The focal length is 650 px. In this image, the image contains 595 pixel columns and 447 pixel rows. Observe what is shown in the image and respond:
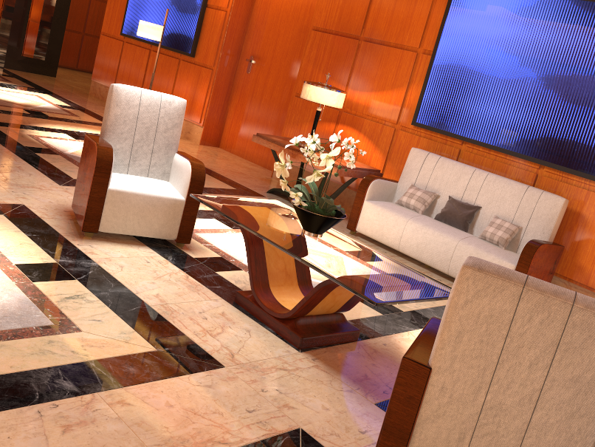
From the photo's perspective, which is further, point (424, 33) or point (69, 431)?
point (424, 33)

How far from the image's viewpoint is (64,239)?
161 inches

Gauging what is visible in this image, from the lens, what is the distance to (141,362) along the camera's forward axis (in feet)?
9.47

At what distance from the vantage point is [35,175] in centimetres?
531

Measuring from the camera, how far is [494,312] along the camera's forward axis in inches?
80.8

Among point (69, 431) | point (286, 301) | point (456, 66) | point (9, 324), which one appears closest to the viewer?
point (69, 431)

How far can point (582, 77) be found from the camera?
5.42m

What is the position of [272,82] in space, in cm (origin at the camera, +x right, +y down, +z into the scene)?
(-33, -186, 855)

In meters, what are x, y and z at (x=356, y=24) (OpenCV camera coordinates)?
(0.66, -2.20, 7.12)

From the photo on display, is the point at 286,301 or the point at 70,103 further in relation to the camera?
the point at 70,103

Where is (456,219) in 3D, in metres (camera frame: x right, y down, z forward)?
(1.40, -0.03, 5.77)

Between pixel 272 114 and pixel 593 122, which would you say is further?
pixel 272 114

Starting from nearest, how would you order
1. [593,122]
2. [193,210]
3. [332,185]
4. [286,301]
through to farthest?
[286,301] → [193,210] → [593,122] → [332,185]

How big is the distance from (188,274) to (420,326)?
1526 mm

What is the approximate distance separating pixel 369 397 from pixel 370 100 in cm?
443

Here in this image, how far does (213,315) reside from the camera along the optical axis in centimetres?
357

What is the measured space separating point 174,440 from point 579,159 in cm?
433

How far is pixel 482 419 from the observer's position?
216cm

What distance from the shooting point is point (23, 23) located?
1149 cm

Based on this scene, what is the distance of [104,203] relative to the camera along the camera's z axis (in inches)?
165

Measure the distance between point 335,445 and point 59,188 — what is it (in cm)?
341

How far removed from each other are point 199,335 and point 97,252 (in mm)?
1100

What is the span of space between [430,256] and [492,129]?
1.36m
